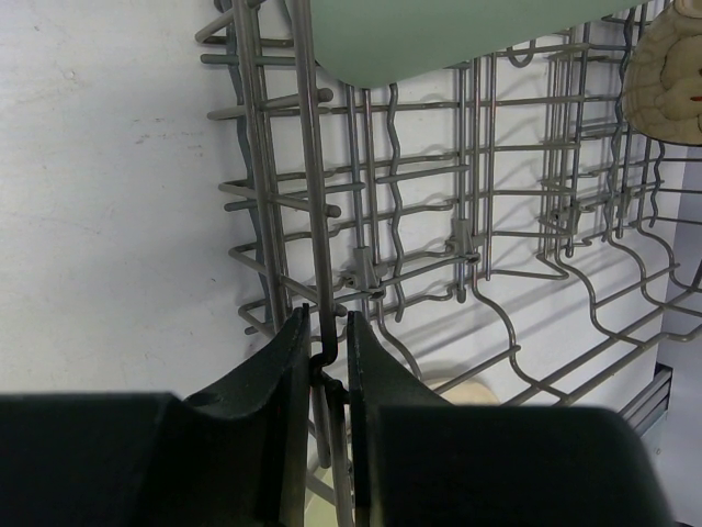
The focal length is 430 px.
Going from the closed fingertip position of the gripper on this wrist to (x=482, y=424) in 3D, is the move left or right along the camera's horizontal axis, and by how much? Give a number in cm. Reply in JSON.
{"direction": "right", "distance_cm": 1.6}

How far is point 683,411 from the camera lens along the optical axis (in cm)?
61.7

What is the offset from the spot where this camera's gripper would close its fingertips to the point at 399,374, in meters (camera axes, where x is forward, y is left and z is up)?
(-0.060, -0.016, -0.005)

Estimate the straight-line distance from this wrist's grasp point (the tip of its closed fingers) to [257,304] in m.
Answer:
0.075

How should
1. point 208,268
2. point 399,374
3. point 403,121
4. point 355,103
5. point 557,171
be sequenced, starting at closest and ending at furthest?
1. point 399,374
2. point 208,268
3. point 355,103
4. point 403,121
5. point 557,171

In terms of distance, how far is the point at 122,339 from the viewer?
7.18 inches

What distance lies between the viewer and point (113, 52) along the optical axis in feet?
0.512

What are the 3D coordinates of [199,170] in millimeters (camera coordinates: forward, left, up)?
(183, 64, 41)

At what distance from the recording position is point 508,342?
0.356 metres

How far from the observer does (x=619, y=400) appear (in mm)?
537

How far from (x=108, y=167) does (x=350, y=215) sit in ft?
0.382

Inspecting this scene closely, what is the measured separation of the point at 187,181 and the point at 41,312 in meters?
0.075

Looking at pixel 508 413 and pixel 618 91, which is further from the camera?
pixel 618 91

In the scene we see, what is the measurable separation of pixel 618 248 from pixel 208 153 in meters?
0.408

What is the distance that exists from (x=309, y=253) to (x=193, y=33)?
110 mm

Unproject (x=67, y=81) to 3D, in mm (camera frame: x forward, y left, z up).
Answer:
(151, 100, 66)

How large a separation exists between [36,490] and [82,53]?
6.65 inches

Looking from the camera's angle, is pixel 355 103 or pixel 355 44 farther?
pixel 355 103

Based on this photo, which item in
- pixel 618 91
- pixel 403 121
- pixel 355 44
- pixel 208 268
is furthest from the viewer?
pixel 618 91

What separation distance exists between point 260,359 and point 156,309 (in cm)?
11.0

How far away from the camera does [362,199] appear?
235 millimetres

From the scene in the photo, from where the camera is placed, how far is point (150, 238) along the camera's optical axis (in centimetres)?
17.9

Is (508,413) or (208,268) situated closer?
(508,413)

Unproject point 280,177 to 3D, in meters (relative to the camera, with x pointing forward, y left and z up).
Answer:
(0.203, 0.033, 0.042)

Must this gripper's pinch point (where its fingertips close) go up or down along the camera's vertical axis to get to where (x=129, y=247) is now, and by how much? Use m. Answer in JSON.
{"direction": "up", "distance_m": 0.025}

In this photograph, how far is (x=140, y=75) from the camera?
0.534ft

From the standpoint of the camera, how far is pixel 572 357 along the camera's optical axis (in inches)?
16.98
